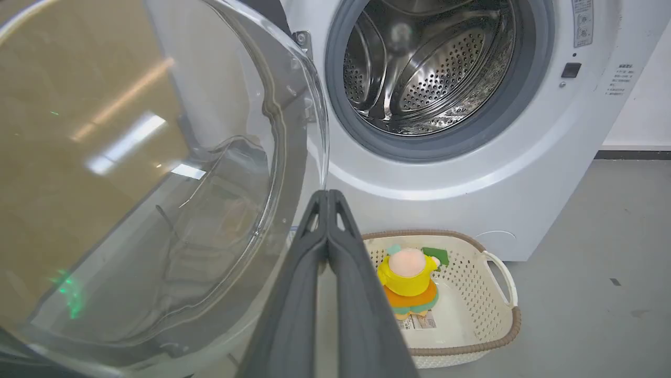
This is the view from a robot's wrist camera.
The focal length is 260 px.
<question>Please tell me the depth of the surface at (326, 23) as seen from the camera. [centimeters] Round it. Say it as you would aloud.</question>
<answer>thirty-six centimetres</answer>
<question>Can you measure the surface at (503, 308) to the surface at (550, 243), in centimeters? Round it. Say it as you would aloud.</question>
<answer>thirty-nine centimetres</answer>
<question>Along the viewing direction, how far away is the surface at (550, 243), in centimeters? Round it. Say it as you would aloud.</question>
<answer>sixty-eight centimetres</answer>
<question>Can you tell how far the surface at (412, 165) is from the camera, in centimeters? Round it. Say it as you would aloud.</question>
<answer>forty-nine centimetres</answer>
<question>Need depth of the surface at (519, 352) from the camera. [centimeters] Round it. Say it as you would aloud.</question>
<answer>forty-eight centimetres</answer>
